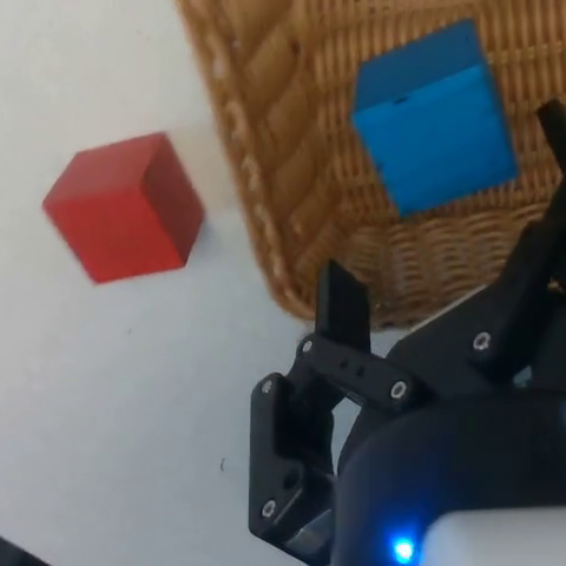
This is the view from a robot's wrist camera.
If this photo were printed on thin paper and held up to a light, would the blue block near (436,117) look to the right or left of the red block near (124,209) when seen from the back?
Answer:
Left.
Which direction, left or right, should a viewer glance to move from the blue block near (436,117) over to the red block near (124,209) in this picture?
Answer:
Left.
